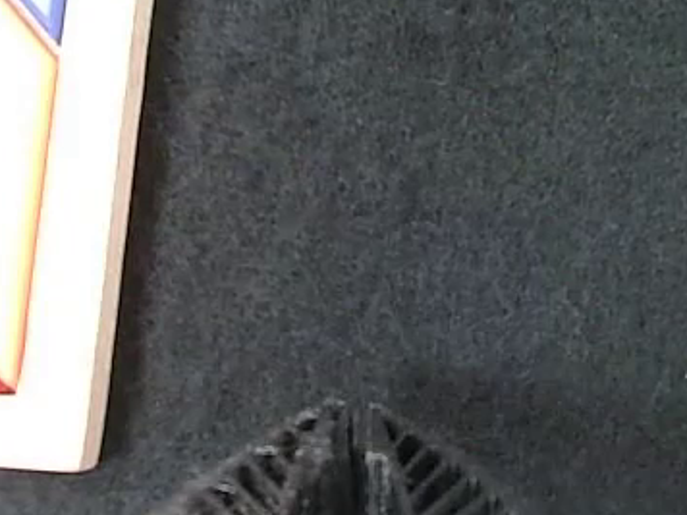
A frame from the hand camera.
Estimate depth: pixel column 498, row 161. 14.0 cm
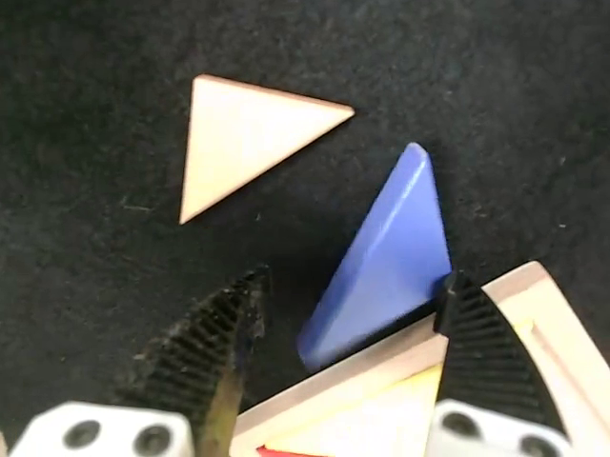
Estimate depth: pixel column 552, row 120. 10.3 cm
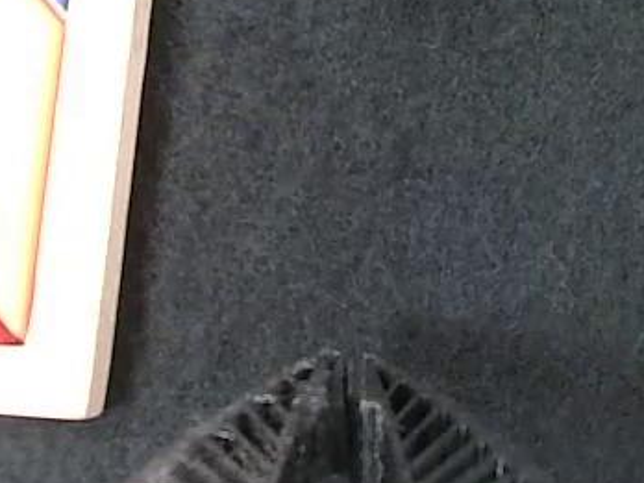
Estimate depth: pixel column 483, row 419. 13.4 cm
